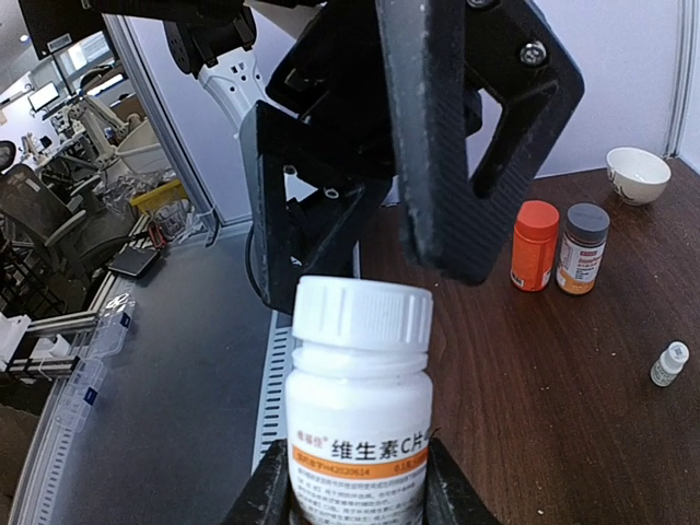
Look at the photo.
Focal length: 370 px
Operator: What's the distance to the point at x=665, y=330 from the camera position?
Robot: About 335 mm
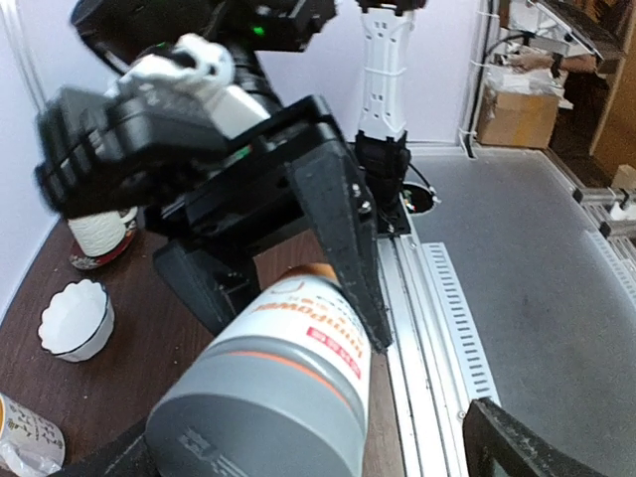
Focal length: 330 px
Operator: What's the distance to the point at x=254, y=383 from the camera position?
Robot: About 61 mm
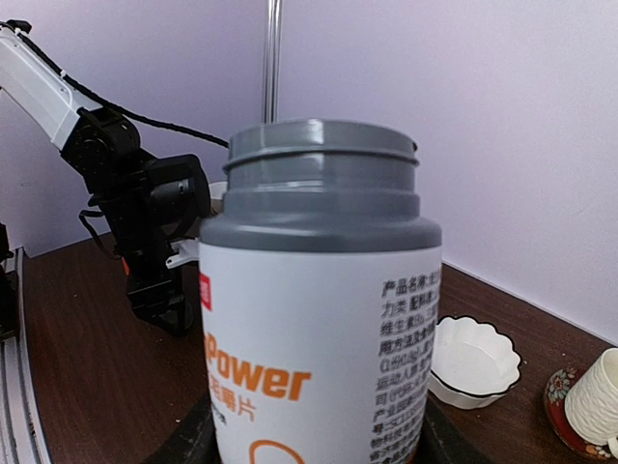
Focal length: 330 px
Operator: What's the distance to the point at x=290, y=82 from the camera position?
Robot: About 853 mm
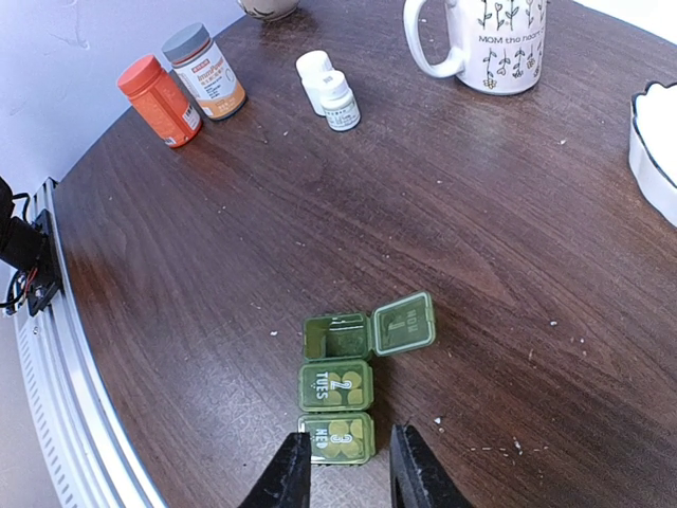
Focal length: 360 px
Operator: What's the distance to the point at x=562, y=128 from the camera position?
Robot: About 250 mm
